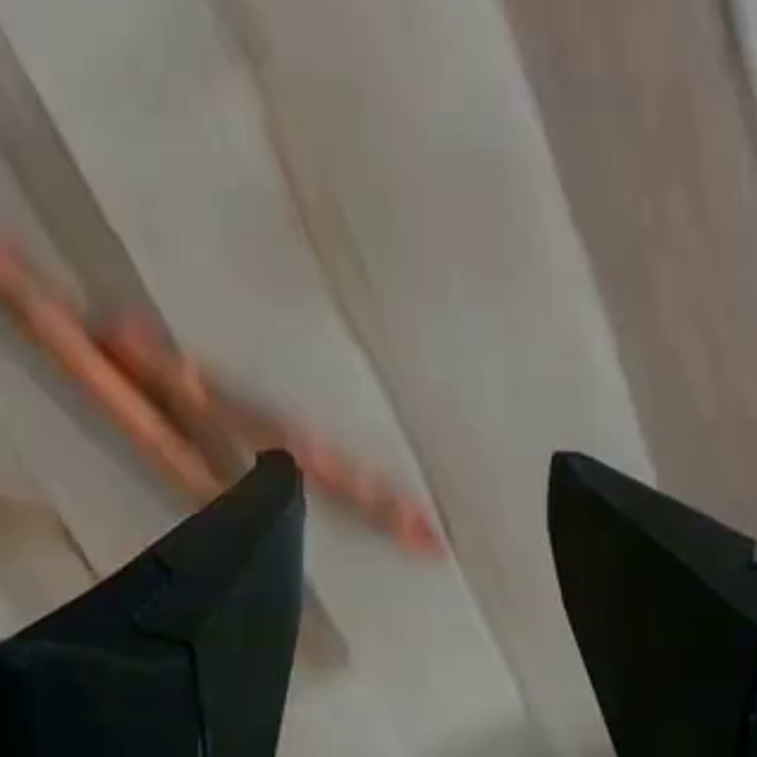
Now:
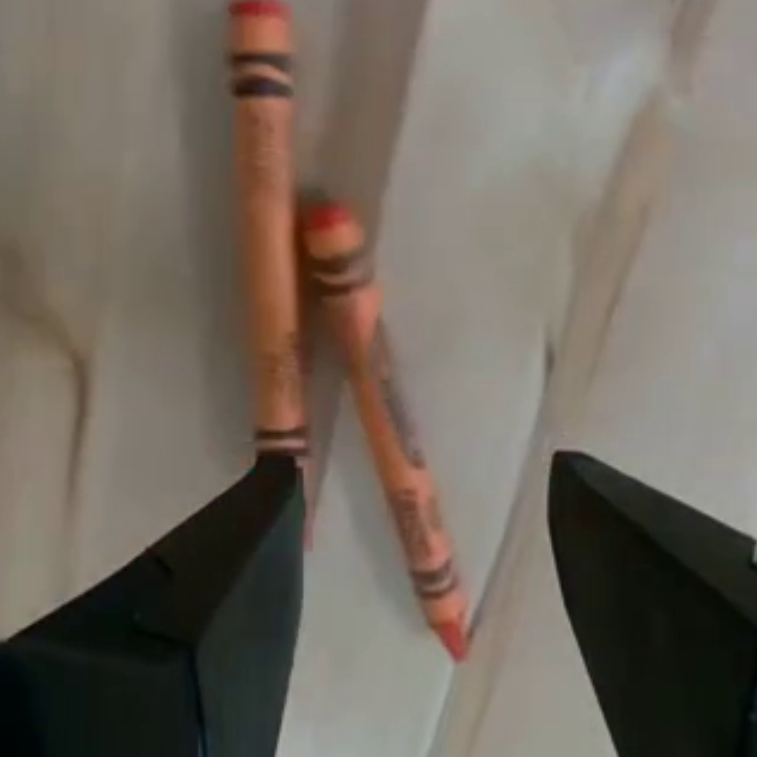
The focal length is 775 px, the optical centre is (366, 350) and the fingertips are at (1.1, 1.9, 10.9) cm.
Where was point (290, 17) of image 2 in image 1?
[12, 243]
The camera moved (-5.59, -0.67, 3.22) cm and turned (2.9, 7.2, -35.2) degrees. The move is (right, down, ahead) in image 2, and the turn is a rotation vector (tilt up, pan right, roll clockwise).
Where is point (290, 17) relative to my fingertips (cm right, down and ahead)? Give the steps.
Match in image 1: (12, 243)
Lens distortion: small
Without the rotation = (12, 243) rotated by (-2.9, -7.2, 35.2) degrees = (23, 53)
Disparity in x = 23 − 290 = -267 px
Pixels from centre = 23 − 366 = -343 px
Depth = (focal length × move right − pixels from centre × move ahead) / disparity = (775 × (-5.59) − (-343) × 3.22) / (-267) = (-4332.25 − (-1104.46)) / (-267) = -3227.79 / (-267) = 12.1 cm
Right of the camera = (x − centre x) × depth / focal length = (290 − 366) × 12.1 / 775 = -1.2 cm
Down from the camera = (y − centre y) × depth / focal length = (17 − 350) × 12.1 / 775 = -5.2 cm
Offset = (right, down, depth) − fingertips = (-1.2, -5.2, 12.1) − (1.1, 1.9, 10.9) = (-2.3, -7.1, 1.2) cm
Between the fingers? no
